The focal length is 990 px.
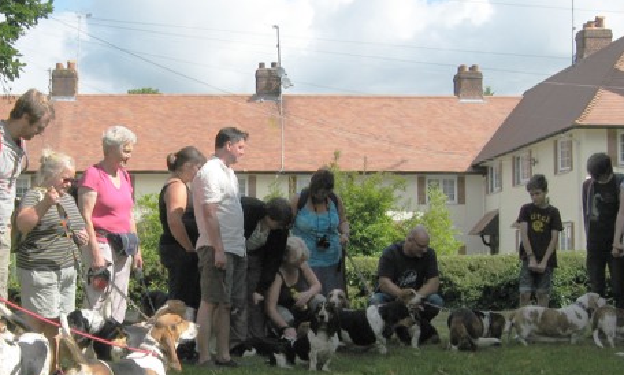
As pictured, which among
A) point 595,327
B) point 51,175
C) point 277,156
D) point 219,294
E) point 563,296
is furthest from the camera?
point 277,156

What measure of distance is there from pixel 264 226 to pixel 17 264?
3031mm

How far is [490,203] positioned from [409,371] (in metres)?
36.5

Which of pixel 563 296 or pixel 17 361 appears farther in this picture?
pixel 563 296

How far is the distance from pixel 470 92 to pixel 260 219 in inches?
1579

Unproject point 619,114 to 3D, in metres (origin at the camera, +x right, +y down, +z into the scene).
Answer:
(11.01, -2.62, 35.70)

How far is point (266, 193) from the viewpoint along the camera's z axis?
4276 cm

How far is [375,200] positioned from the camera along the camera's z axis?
31830 mm

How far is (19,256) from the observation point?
23.6 feet

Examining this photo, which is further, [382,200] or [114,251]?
[382,200]

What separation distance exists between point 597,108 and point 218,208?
29.6 m

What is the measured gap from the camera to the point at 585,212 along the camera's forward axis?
37.6ft

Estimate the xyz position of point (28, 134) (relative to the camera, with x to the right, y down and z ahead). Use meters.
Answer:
(-1.99, -0.37, 6.91)

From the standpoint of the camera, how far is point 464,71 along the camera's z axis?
48804 mm

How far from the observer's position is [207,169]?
860 centimetres

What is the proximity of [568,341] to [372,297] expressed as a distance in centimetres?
228

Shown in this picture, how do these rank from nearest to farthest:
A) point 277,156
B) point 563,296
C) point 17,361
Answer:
point 17,361 < point 563,296 < point 277,156

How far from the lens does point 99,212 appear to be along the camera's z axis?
26.8 feet

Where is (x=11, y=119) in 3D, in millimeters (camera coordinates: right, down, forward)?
(-2097, -473, 6866)

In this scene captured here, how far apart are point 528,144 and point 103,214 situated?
1289 inches

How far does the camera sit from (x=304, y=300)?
10327 millimetres

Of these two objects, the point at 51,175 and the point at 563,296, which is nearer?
the point at 51,175

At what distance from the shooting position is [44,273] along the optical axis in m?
7.25
